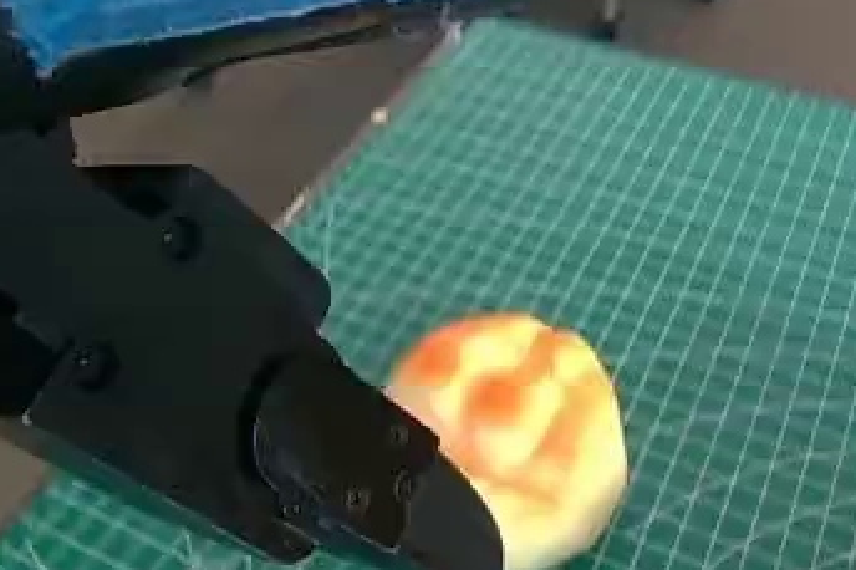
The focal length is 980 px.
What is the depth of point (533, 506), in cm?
25.7
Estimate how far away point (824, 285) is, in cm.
36.7
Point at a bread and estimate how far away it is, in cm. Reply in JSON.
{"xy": [516, 397], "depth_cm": 26.9}
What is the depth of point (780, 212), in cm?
39.6
